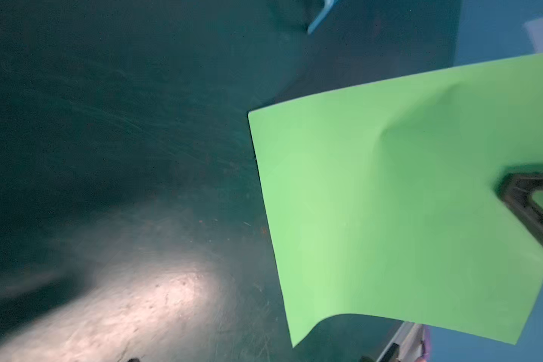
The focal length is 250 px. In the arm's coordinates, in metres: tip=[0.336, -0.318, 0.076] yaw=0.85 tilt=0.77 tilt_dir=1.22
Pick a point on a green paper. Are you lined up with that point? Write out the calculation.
Green paper: pixel (383, 161)
Spot straight below the gripper: (167, 288)
Gap right in the image ≈ 0.144 m
Gap up in the image ≈ 0.064 m
Image right, in the arm's axes = (cos(yaw), sin(yaw)) = (cos(0.85), sin(0.85)) = (0.660, 0.751)
Image up, in the arm's axes = (-sin(yaw), cos(yaw)) = (-0.751, 0.660)
Move = gap right × image right + gap up × image up = 0.144 × (0.660, 0.751) + 0.064 × (-0.751, 0.660) = (0.047, 0.150) m
Goal = tip + move = (0.336, -0.318) + (0.047, 0.150) = (0.383, -0.168) m
Distance to move = √(0.047² + 0.150²) = 0.157 m
Lined up (within 0.02 m)? 0.157 ≥ 0.02, so no
